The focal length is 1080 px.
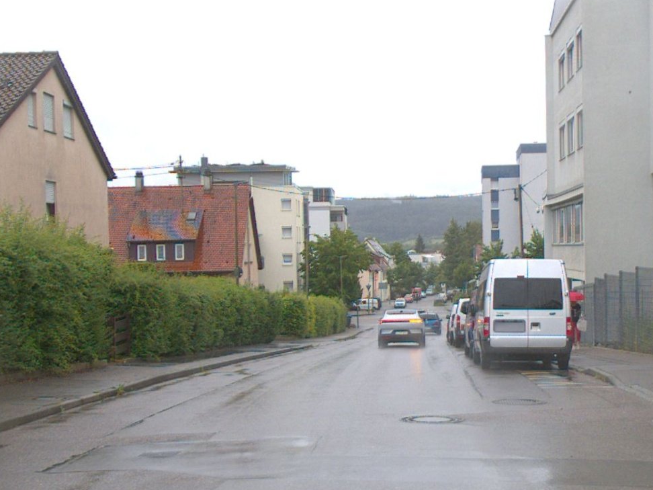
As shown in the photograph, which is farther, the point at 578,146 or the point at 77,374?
the point at 578,146

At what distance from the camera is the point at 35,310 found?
66.5ft

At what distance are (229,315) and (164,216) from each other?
107 ft

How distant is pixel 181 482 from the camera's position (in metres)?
8.99

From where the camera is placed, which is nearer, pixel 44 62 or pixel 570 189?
pixel 44 62

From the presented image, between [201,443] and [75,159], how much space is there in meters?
25.9

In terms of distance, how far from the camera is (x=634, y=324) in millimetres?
29254

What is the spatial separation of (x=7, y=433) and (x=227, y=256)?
53929mm

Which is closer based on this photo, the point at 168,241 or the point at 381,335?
the point at 381,335

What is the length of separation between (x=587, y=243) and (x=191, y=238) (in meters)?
30.1

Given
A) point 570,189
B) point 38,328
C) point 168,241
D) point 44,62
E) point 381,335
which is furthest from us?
point 168,241

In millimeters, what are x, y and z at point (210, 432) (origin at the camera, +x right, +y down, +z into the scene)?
(-1369, 2120, 12920)

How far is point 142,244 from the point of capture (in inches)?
2662

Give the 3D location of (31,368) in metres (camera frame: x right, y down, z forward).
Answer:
(-5.39, 2.16, 20.30)

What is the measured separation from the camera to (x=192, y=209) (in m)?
70.5

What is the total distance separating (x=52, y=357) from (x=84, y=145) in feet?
57.0

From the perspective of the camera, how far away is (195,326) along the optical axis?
33.0 meters

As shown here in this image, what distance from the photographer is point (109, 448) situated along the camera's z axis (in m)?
11.8

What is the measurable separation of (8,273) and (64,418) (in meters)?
3.88

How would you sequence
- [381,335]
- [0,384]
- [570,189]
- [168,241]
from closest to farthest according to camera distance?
[0,384], [381,335], [570,189], [168,241]

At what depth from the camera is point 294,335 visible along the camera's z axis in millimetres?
64753

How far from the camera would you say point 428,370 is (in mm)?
23179

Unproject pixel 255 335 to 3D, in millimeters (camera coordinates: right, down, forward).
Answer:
(-2914, 3567, 45387)
